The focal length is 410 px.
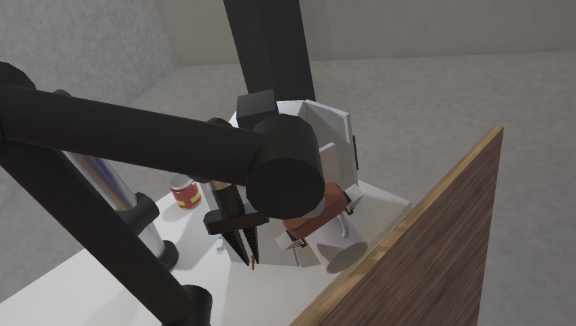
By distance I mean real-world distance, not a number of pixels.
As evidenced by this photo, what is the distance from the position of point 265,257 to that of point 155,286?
16.06 inches

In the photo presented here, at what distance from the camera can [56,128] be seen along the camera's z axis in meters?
0.499

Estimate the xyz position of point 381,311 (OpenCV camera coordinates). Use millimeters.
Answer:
(166, 264, 724)

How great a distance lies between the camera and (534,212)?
2156 millimetres

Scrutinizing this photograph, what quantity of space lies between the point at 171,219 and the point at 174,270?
0.233 metres

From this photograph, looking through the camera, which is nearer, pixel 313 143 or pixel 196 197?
pixel 313 143

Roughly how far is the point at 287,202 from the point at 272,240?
579 millimetres

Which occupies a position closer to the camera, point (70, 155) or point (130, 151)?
point (130, 151)

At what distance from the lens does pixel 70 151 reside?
1.719 ft

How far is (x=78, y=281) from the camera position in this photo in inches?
46.96

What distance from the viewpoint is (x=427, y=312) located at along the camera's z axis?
2.975 ft

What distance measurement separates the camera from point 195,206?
1375mm

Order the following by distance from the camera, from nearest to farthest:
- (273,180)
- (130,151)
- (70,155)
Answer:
(273,180) → (130,151) → (70,155)

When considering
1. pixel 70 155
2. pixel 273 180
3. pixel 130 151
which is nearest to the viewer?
pixel 273 180

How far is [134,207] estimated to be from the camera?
3.461ft

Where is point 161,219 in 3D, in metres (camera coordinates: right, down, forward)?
(-0.421, 0.189, 1.351)

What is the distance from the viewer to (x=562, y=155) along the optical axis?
97.18 inches

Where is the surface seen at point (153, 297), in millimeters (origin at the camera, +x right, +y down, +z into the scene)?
(-241, 241, 730)

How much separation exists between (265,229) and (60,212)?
0.514m

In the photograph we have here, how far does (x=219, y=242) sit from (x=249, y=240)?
1.166ft

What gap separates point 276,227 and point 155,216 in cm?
34.0

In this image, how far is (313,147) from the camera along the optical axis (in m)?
0.495
